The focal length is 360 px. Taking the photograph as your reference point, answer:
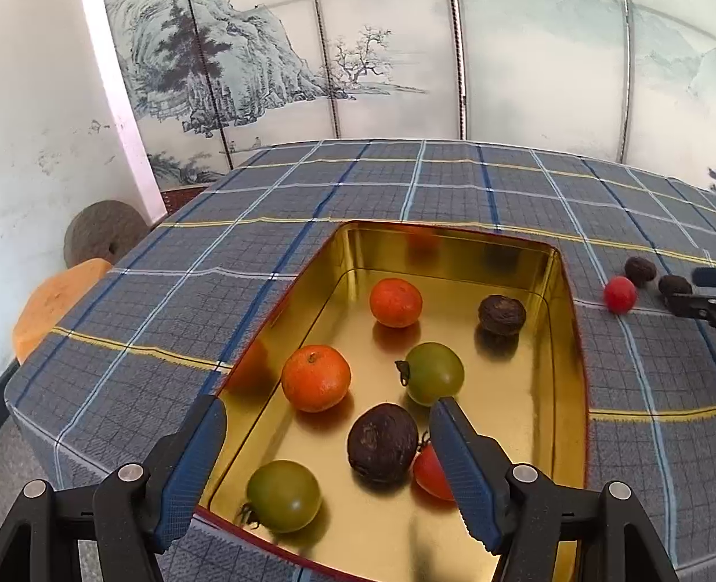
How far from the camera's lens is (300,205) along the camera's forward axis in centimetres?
44.1

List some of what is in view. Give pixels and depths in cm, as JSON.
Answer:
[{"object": "green tomato", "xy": [284, 495], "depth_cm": 13.7}, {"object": "red tomato", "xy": [431, 473], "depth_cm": 14.7}, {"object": "tin", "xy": [572, 354], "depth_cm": 17.4}, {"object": "dark fruit", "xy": [383, 444], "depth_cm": 15.9}]

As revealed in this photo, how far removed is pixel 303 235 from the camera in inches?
14.92

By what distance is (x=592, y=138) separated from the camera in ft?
2.59

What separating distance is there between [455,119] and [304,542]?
3.385ft

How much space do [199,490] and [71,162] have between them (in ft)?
5.65

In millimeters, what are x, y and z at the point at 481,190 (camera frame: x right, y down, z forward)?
(165, -133, 438)

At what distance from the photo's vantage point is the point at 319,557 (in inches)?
5.40

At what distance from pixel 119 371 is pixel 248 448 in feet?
0.48

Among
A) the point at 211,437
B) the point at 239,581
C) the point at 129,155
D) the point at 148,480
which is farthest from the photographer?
the point at 129,155

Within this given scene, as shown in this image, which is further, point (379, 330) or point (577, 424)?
point (379, 330)

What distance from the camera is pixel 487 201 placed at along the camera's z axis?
41.2cm

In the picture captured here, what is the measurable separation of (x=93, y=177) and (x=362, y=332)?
1.68 metres

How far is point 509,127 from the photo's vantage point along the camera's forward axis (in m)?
0.86

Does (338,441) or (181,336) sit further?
(181,336)

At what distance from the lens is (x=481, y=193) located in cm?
42.8

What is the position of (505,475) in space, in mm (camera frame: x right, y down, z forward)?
(36, 43, 72)

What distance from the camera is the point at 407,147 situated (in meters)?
0.60
